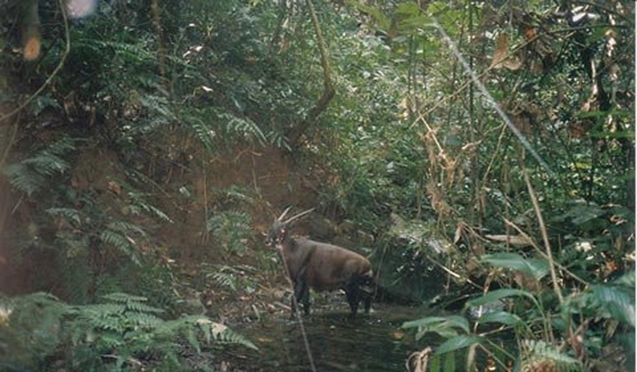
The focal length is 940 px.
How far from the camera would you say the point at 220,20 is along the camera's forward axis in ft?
27.7

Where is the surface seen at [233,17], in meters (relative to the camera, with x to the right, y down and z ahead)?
(-0.78, -1.52, 8.54)

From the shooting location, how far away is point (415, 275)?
29.9ft

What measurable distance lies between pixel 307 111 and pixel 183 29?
4.86ft

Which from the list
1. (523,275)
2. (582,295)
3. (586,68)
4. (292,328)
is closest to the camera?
(582,295)

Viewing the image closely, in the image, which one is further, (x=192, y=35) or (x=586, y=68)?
(x=192, y=35)

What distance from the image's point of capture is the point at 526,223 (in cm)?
455

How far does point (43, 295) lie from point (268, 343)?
6.85 ft

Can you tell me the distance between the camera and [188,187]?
8.27 metres

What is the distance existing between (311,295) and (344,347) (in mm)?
3033

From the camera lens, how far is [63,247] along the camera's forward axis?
18.0 feet

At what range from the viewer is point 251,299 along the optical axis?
7746mm

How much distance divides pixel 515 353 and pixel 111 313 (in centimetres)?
219

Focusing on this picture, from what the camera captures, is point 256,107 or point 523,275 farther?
point 256,107

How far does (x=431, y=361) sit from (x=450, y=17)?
80.4 inches

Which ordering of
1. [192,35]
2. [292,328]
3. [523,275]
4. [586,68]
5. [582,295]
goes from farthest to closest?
1. [192,35]
2. [292,328]
3. [586,68]
4. [523,275]
5. [582,295]

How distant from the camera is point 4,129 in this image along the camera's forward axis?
603 centimetres

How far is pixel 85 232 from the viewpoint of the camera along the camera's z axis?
5.86 meters

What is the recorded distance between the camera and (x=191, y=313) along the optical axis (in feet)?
21.2

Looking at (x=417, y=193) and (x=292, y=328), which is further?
(x=292, y=328)

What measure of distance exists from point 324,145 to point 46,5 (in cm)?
335

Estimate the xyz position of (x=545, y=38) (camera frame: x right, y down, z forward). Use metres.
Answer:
(1.09, -0.71, 4.53)

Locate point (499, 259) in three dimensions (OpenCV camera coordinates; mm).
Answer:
(673, 274, 3496)
